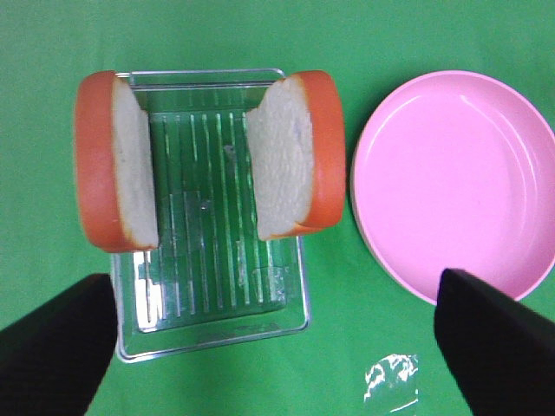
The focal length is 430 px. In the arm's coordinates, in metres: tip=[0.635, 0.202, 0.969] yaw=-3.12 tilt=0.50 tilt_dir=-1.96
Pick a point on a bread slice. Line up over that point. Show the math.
Bread slice: pixel (113, 138)
Where the gripper would land: (209, 251)
Error right in the image ≈ -0.060 m
Error up in the image ≈ 0.064 m
Image right, in the arm's axes = (cos(yaw), sin(yaw)) = (cos(-3.12), sin(-3.12)) = (-1.000, -0.022)
Image up, in the arm's axes = (-sin(yaw), cos(yaw)) = (0.022, -1.000)
Move = error right · image right + error up · image up = -0.060 · (-1.000, -0.022) + 0.064 · (0.022, -1.000) = (0.061, -0.063) m
Target = tip + move = (0.635, 0.202) + (0.061, -0.063) = (0.696, 0.139) m
Length of the move = √(0.061² + (-0.063)²) = 0.088 m
Already lined up (within 0.02 m)? 0.088 ≥ 0.02, so no
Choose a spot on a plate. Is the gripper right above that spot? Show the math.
Plate: pixel (453, 172)
Where the gripper would land: (209, 251)
Error right in the image ≈ 0.224 m
Error up in the image ≈ 0.073 m
Image right, in the arm's axes = (cos(yaw), sin(yaw)) = (cos(-3.12), sin(-3.12)) = (-1.000, -0.022)
Image up, in the arm's axes = (-sin(yaw), cos(yaw)) = (0.022, -1.000)
Move = error right · image right + error up · image up = 0.224 · (-1.000, -0.022) + 0.073 · (0.022, -1.000) = (-0.222, -0.078) m
Target = tip + move = (0.635, 0.202) + (-0.222, -0.078) = (0.413, 0.124) m
Length of the move = √((-0.222)² + (-0.078)²) = 0.235 m
Lined up (within 0.02 m)? 0.235 ≥ 0.02, so no
